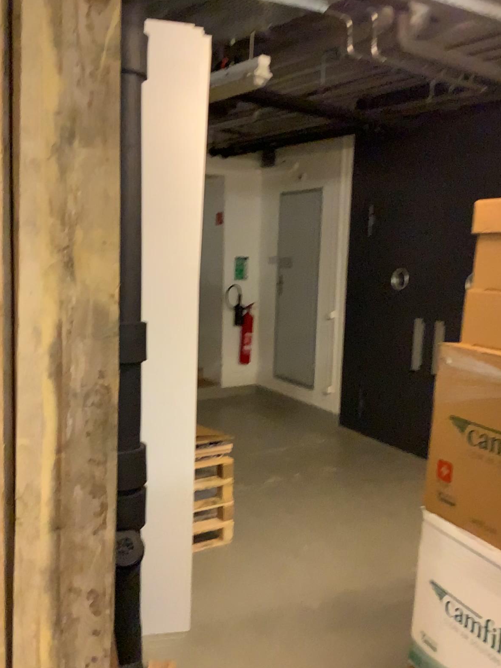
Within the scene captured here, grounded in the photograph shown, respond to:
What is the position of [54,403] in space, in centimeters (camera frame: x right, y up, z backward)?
(-56, -20, -194)

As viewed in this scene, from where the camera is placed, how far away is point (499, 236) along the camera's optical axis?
2343 millimetres

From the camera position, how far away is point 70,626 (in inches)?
76.6

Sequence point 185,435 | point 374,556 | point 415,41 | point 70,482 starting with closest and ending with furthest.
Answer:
point 70,482, point 185,435, point 374,556, point 415,41

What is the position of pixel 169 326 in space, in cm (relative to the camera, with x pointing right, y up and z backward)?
(-31, 3, -265)

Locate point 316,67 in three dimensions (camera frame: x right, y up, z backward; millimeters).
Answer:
(429, 1727, -4438)

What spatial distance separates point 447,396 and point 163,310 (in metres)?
1.10

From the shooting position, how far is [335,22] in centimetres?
420

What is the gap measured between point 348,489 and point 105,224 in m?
3.32

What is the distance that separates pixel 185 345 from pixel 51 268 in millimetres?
865

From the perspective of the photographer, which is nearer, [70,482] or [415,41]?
[70,482]

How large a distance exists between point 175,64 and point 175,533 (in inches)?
74.7

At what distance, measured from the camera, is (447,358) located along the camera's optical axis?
7.90 feet

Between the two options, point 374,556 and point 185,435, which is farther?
point 374,556

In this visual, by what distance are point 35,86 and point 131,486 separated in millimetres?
1396

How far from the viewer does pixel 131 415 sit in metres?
2.57

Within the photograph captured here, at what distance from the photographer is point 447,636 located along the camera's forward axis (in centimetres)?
236

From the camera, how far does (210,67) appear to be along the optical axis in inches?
160

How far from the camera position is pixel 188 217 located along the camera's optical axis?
2.71 m

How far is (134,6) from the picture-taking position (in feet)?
7.84

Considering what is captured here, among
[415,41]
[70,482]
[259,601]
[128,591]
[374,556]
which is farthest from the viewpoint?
[415,41]

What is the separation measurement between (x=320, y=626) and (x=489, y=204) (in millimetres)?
1996

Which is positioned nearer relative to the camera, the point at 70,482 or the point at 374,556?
the point at 70,482
